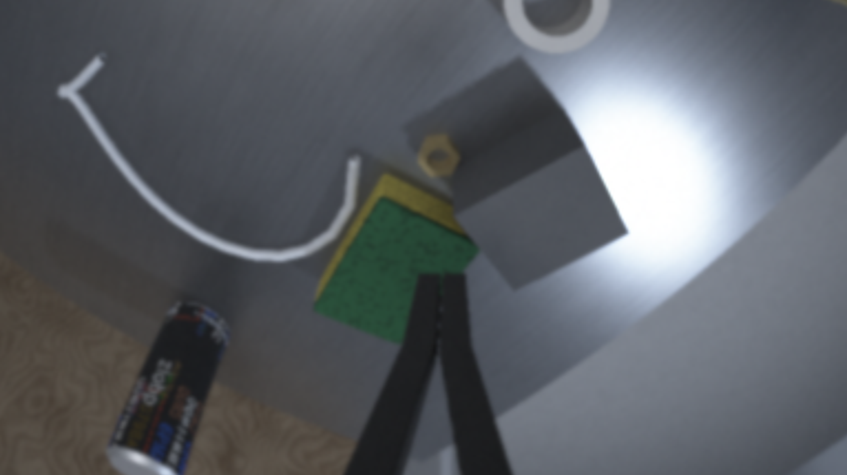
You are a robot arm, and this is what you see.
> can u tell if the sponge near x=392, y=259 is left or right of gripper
left
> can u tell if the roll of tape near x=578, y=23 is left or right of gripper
right
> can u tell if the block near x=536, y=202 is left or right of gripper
right
